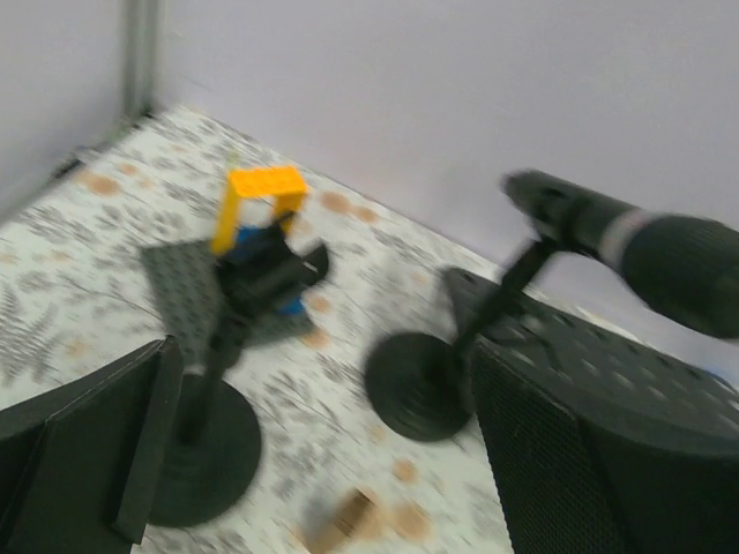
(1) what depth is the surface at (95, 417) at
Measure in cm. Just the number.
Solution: 9
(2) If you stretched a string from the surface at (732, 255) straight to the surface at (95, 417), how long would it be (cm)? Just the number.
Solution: 23
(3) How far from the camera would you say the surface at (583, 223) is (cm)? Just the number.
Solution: 29
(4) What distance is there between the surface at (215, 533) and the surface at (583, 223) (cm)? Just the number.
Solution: 30
